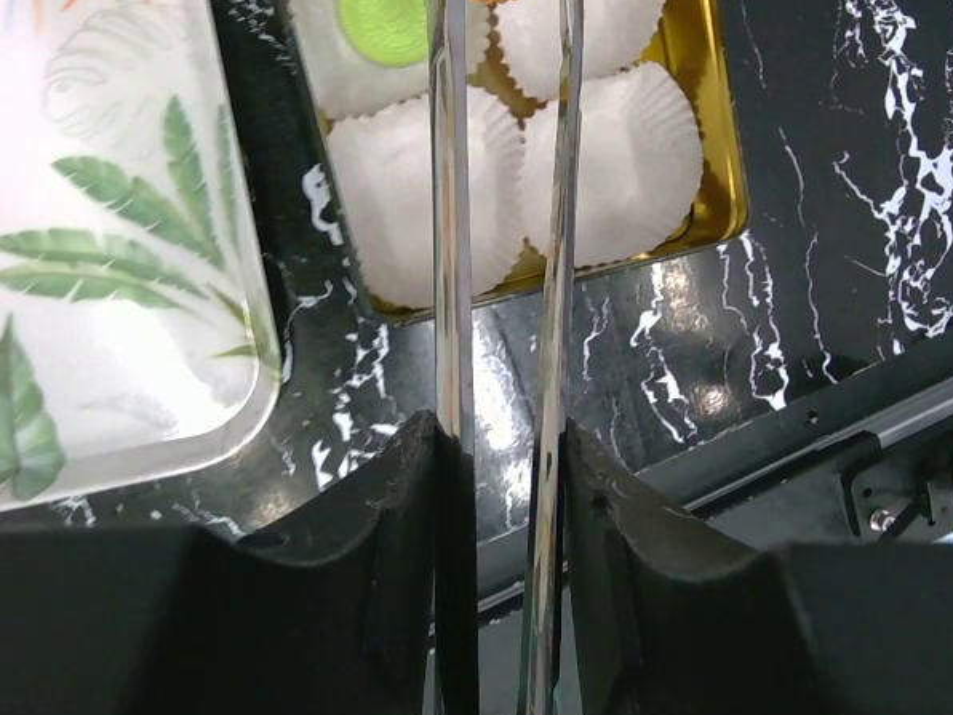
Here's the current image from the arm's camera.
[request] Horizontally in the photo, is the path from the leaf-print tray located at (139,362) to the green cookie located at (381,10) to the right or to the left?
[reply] Right.
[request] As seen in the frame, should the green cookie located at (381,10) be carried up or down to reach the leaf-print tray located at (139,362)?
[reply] Down.
